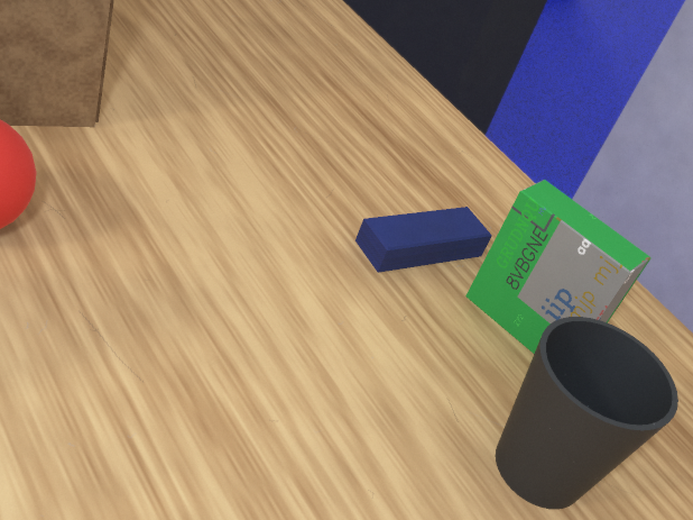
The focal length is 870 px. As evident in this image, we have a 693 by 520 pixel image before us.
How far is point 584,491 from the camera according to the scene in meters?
0.431

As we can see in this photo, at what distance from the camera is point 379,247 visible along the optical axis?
21.03 inches

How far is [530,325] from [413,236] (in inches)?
3.56

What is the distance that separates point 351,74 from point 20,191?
0.351m

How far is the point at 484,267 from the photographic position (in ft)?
1.739

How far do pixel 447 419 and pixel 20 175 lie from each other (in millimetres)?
256

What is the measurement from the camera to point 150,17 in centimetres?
70.2

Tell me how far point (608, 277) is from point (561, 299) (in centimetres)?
3.4

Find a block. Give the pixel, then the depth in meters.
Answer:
[422, 238], 0.545 meters

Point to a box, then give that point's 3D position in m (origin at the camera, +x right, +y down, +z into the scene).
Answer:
(553, 266), at (0.118, 0.004, 0.496)

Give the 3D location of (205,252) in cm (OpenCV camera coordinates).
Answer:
(-8.2, -0.5, 51.0)

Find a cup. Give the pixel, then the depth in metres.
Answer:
(566, 432), 0.397 metres

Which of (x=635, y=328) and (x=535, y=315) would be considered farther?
(x=635, y=328)

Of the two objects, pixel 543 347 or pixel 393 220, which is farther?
pixel 393 220

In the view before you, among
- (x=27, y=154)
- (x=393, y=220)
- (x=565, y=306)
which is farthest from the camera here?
(x=393, y=220)

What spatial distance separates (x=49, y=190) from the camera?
0.511 m

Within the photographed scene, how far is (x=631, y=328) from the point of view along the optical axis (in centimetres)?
57.5

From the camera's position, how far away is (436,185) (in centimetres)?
63.6

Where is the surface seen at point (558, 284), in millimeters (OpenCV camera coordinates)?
(122, 14, 497)

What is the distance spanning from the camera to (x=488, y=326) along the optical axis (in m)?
0.534
